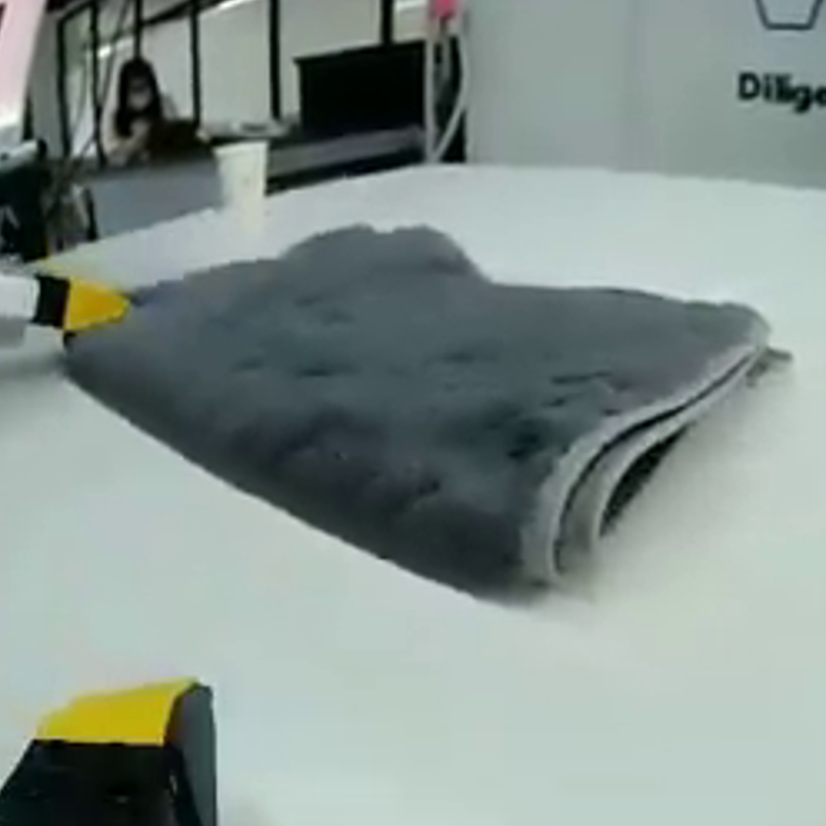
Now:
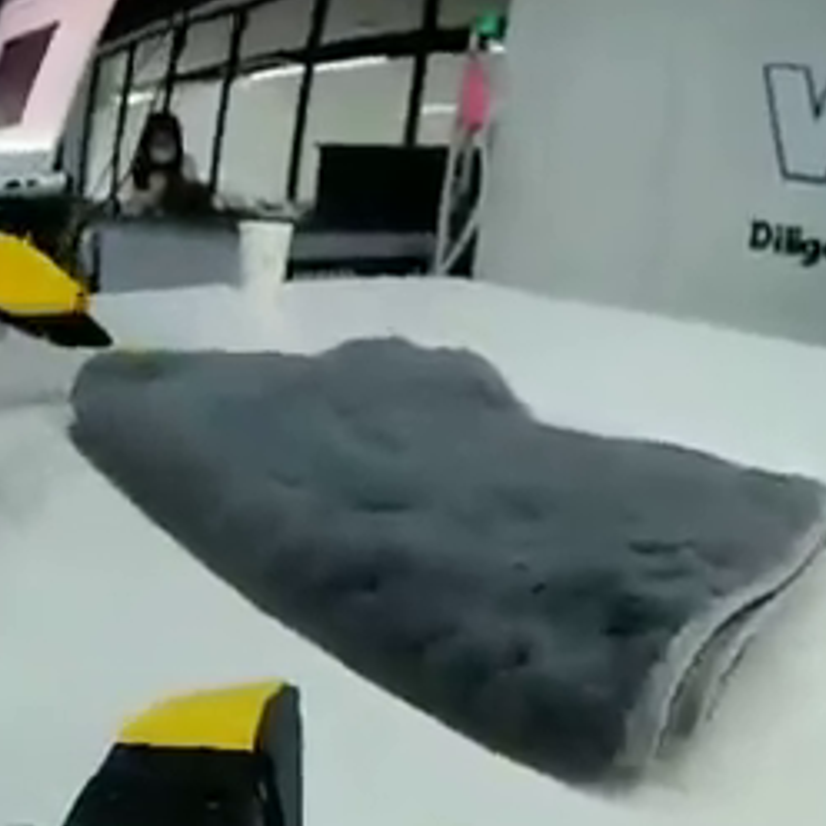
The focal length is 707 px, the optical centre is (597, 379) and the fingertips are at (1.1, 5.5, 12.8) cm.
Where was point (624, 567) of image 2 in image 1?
[532, 398]
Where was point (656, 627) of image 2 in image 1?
[548, 447]
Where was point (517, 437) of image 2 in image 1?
[470, 299]
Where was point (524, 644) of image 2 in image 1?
[436, 474]
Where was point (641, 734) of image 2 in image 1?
[535, 546]
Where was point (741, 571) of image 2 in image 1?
[643, 392]
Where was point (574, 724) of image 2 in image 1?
[478, 541]
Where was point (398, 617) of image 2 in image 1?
[332, 466]
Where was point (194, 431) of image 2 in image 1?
[169, 343]
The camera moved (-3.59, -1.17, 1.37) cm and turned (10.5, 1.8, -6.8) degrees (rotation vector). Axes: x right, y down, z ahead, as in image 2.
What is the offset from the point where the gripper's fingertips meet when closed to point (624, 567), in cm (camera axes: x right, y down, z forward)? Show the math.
In image 1: (532, 398)
Lens distortion: small
With the camera's turn undone = (532, 398) rotated by (-10.5, -1.8, 6.8) degrees = (498, 520)
Parallax in x = 498 - 624 = -126 px
Pixels from centre = 498 - 597 = -99 px
Depth = (focal length * move right - pixels from centre * move ahead) / parallax = (707 * (-3.59) - (-99) * 1.37) / (-126) = (-2538.13 - (-135.63)) / (-126) = -2402.5 / (-126) = 19.1 cm
Right of the camera ~ 0.7 cm
Down from the camera ~ 5.2 cm
Offset = (right, down, depth) - fingertips = (0.7, 5.2, 19.1) - (1.1, 5.5, 12.8) = (-0.4, -0.3, 6.3) cm
Between the fingers? no
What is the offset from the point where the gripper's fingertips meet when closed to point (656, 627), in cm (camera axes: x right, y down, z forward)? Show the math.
In image 1: (548, 447)
Lens distortion: small
With the camera's turn undone = (548, 447) rotated by (-10.5, -1.8, 6.8) degrees = (508, 574)
Parallax in x = 508 - 656 = -148 px
Pixels from centre = 508 - 597 = -89 px
Depth = (focal length * move right - pixels from centre * move ahead) / parallax = (707 * (-3.59) - (-89) * 1.37) / (-148) = (-2538.13 - (-121.93)) / (-148) = -2416.2 / (-148) = 16.3 cm
Right of the camera ~ 1.4 cm
Down from the camera ~ 6.0 cm
Offset = (right, down, depth) - fingertips = (1.4, 6.0, 16.3) - (1.1, 5.5, 12.8) = (0.3, 0.5, 3.5) cm
Between the fingers? no
